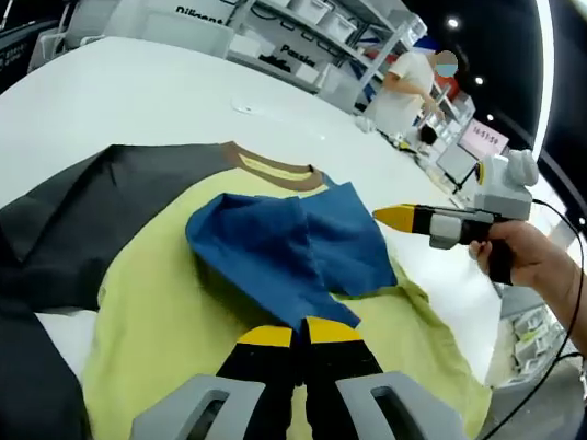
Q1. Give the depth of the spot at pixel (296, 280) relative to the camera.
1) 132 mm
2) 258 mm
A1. 1) 132 mm

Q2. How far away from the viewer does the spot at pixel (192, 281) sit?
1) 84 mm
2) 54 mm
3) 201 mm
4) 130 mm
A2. 4) 130 mm

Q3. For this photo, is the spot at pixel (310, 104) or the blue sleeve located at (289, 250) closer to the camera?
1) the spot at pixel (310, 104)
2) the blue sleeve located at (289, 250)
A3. 2) the blue sleeve located at (289, 250)

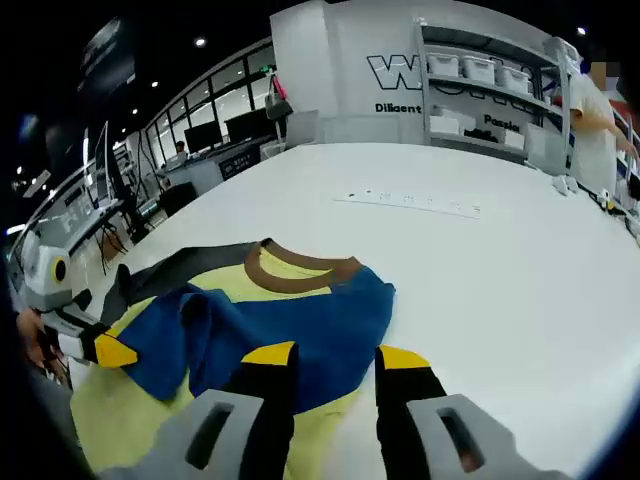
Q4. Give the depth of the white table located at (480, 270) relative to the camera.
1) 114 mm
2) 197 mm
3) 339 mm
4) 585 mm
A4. 2) 197 mm

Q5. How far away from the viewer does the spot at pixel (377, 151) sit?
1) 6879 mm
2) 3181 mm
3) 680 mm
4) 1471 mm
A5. 3) 680 mm

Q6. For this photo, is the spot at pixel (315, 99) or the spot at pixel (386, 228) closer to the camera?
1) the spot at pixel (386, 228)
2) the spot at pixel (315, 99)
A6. 1) the spot at pixel (386, 228)

